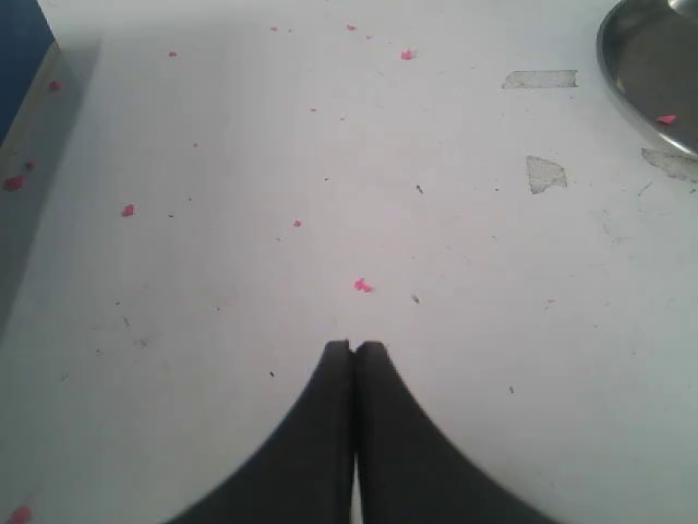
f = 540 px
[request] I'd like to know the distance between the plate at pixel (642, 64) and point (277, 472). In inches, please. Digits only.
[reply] 15.5
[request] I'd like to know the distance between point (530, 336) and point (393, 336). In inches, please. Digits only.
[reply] 2.4
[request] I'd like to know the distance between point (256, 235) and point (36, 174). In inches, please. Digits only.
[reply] 5.8
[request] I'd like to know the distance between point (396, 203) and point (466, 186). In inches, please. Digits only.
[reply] 1.6
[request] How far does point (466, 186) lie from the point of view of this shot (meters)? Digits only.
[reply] 0.302
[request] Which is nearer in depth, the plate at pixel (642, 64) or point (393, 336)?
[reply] point (393, 336)
